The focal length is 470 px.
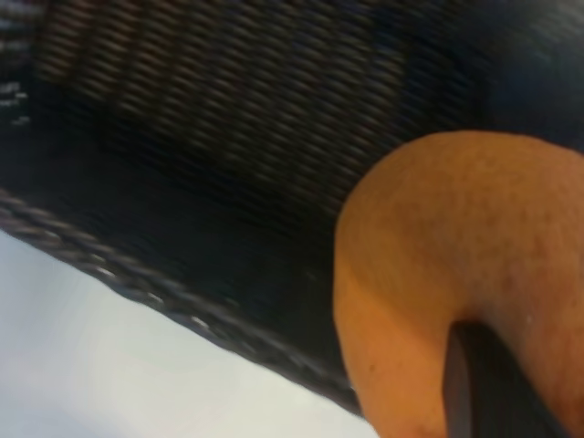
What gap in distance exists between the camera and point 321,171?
0.23 meters

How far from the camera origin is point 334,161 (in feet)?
0.74

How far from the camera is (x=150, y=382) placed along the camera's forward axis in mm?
258

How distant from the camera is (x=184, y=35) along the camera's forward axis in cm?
23.3

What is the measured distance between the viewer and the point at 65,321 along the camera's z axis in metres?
0.26

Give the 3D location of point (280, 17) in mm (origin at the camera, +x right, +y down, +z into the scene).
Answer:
(-7, -92, 227)

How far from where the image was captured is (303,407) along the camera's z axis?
0.25 m

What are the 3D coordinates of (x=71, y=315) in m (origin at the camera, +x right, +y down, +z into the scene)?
(-0.122, 0.058, 0.257)

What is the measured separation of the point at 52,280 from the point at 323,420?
164 mm

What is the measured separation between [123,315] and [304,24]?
7.03 inches

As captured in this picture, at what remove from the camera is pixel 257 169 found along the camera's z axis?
229 mm

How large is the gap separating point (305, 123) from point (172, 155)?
0.224ft

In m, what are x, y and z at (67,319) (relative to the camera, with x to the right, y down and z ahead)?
(-0.124, 0.060, 0.257)

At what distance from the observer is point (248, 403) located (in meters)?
0.25

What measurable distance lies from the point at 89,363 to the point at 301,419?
11.9cm

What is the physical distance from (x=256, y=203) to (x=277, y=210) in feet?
0.04

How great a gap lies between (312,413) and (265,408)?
2.6 centimetres

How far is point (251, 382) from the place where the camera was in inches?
9.92
